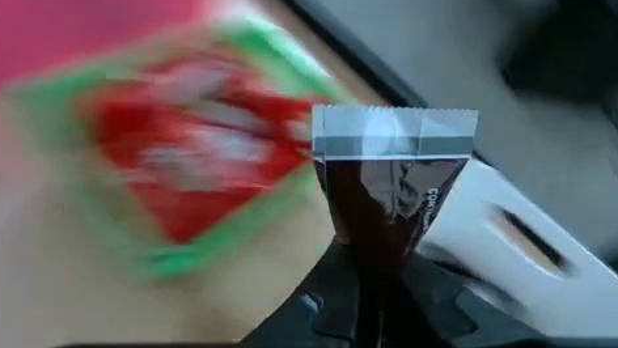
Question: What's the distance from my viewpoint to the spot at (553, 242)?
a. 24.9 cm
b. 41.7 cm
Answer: a. 24.9 cm

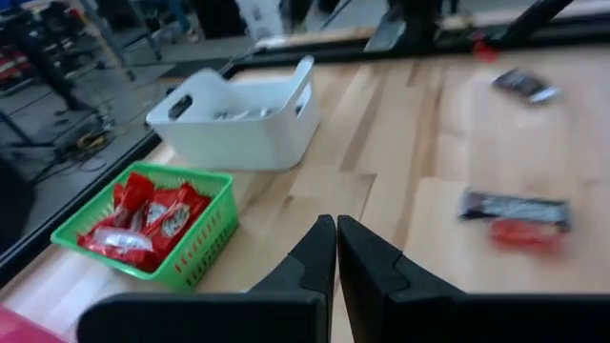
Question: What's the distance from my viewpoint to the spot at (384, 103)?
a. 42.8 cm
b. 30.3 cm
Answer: a. 42.8 cm

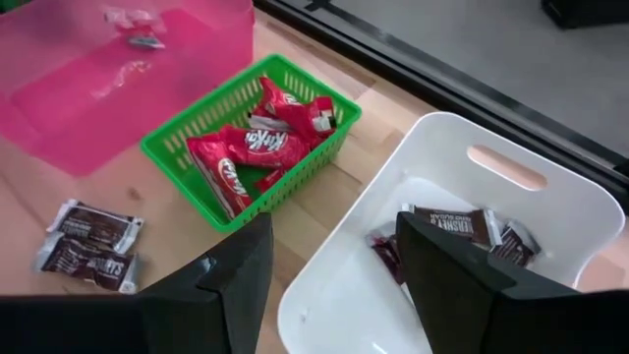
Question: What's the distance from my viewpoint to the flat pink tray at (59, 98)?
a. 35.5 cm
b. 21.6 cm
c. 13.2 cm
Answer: a. 35.5 cm

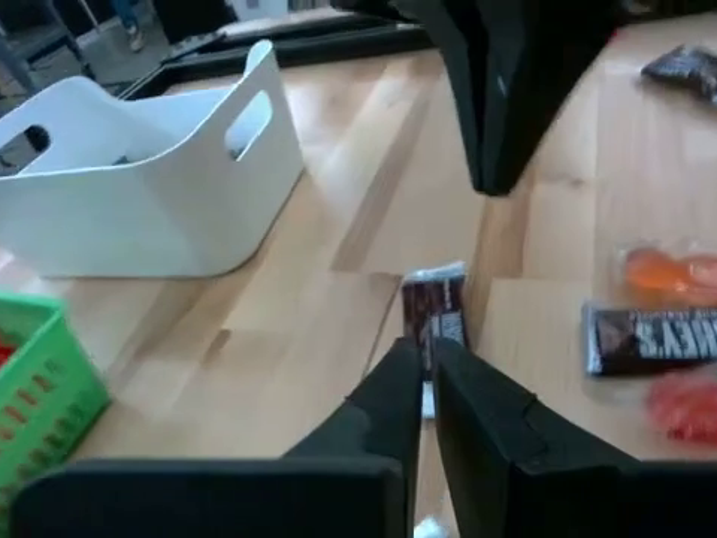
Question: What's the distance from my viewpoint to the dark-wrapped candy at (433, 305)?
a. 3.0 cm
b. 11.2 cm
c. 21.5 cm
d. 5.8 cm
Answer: c. 21.5 cm

